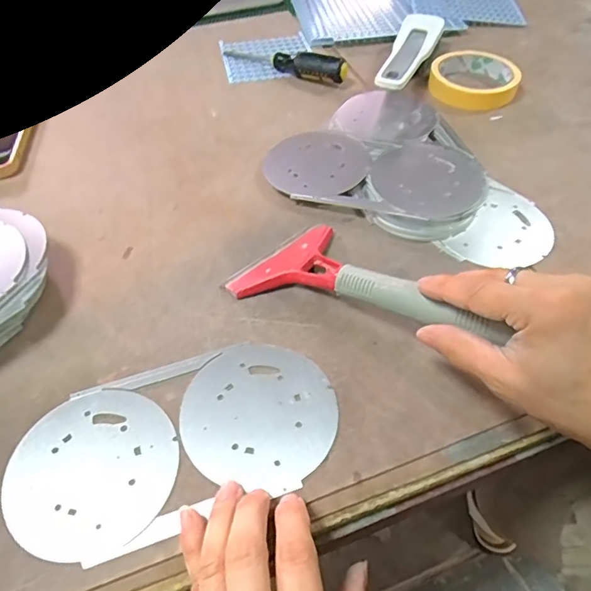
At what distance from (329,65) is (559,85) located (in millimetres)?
265

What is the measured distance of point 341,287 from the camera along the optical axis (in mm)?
333

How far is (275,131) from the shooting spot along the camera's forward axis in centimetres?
49.3

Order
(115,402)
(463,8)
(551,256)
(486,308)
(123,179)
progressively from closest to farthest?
1. (486,308)
2. (115,402)
3. (551,256)
4. (123,179)
5. (463,8)

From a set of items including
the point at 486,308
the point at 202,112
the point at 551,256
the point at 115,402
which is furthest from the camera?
the point at 202,112

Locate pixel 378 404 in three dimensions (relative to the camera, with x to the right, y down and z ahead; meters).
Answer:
(0.052, 0.069, 0.303)

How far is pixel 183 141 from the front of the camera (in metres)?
0.49

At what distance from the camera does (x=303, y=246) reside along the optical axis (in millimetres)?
379

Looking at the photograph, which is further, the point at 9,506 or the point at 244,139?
the point at 244,139

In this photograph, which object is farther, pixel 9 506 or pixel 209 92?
pixel 209 92

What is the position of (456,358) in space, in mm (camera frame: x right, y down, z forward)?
(91, 36, 274)

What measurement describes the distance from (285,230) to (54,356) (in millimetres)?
199

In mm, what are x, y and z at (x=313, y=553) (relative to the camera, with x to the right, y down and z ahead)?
(8, 119, 223)

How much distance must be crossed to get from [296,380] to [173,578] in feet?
0.42

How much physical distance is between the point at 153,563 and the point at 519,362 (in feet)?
0.70

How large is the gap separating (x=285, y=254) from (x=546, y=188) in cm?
24.9

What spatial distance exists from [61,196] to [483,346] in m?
0.37

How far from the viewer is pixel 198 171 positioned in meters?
0.46

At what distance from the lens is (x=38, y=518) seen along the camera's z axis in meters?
0.26

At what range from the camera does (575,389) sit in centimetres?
22.5

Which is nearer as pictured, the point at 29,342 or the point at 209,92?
the point at 29,342

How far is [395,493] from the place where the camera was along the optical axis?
27.3 cm

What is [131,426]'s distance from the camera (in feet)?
0.96
